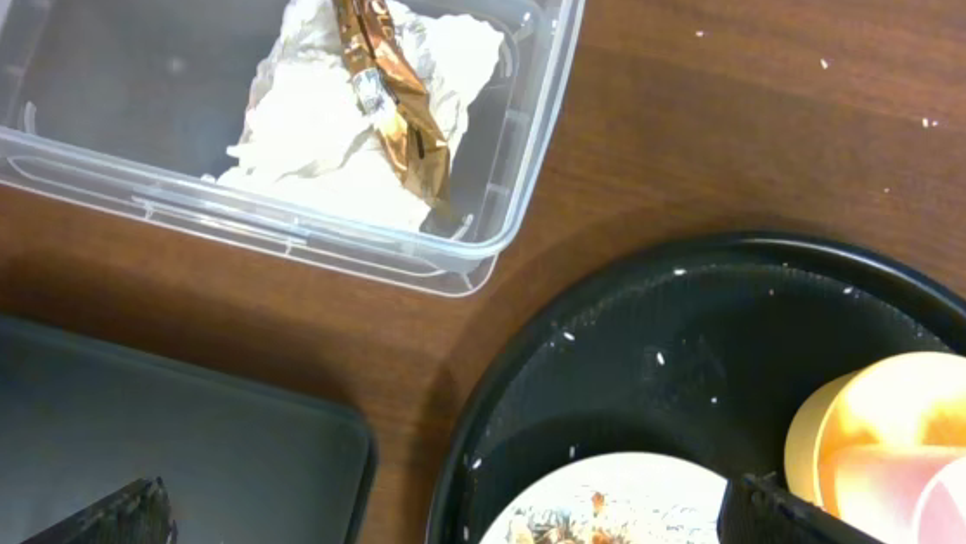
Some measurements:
- How far forward along the gripper's pointing direction does the round speckled tray near (670, 362) sit relative to the gripper's fingertips (inches)?
- 7.9 inches
- You're looking through the wrist camera. How would you move to aim straight at the shiny brown wrapper near (390, 89) (inches)?
- Left: 1.3 inches and up: 1.8 inches
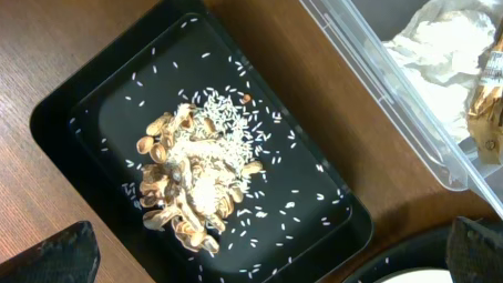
- How far forward along the gripper's pointing direction does the brown wrapper near (492, 115) sit relative to the gripper's fingertips (inches)?
- 7.9 inches
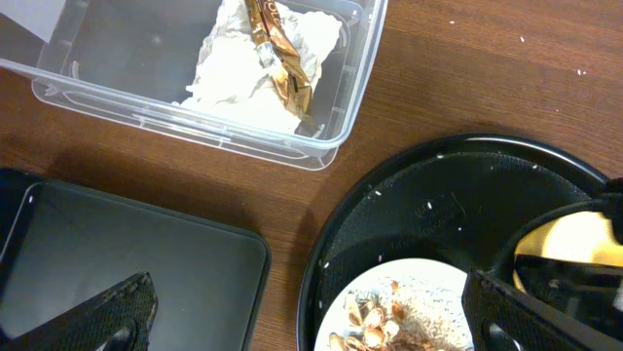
- How far forward along the gripper's pointing direction does the round speckled tray near (438, 208) sit relative to the gripper's fingertips (inches)?
- 7.9 inches
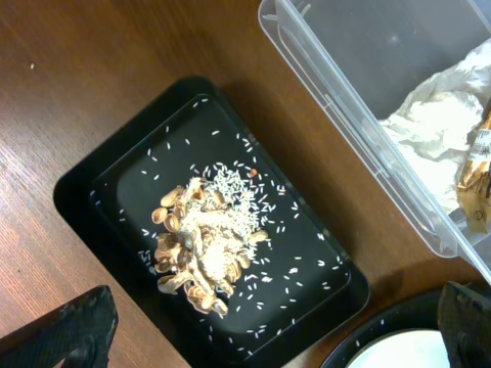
- How far forward along the gripper's pointing direction does the brown wrapper near (480, 188) sit relative to the gripper's fingertips (inches)?
- 7.9 inches
